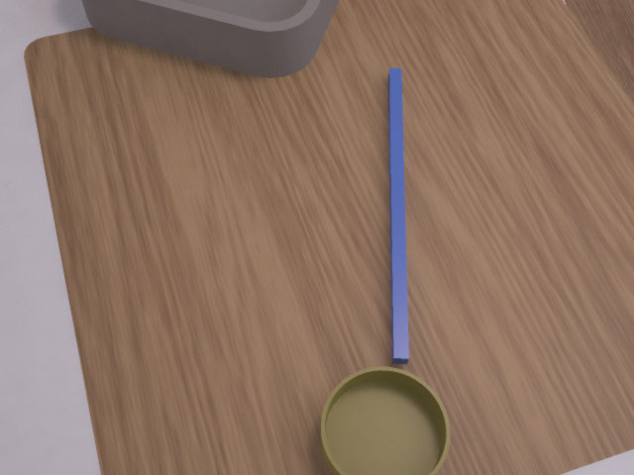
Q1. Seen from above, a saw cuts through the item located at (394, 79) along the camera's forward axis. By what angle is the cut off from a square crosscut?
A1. 88 deg

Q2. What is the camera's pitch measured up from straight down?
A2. 30 deg

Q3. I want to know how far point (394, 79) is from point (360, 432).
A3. 265 millimetres

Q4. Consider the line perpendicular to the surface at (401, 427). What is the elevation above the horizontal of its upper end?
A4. 90 deg

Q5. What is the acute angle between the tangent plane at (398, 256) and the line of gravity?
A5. 90 deg

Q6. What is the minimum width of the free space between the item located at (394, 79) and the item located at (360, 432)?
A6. 11 millimetres

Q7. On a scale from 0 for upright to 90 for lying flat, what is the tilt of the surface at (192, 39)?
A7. 0 deg

